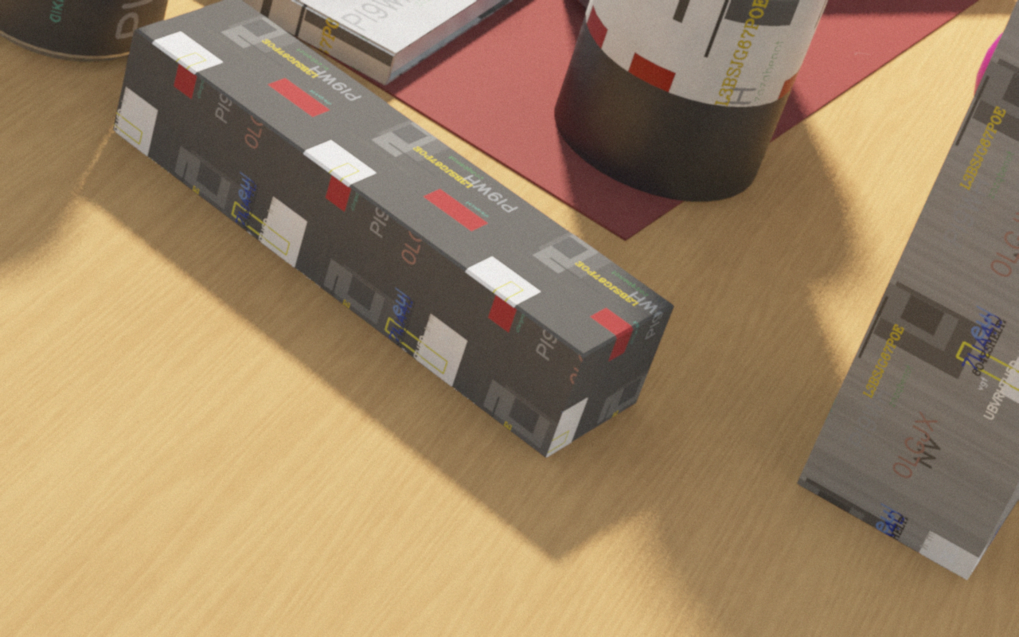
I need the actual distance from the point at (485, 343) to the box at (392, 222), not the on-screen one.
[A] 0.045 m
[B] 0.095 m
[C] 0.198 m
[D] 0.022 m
[A]

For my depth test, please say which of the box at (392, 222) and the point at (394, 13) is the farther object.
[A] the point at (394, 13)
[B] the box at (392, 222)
[A]

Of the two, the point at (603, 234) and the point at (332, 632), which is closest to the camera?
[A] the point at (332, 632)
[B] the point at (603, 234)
[A]

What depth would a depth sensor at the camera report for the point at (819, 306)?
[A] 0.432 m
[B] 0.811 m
[B]

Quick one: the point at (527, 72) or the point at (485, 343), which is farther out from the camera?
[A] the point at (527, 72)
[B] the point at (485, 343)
[A]

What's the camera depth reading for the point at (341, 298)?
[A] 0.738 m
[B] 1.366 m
[A]

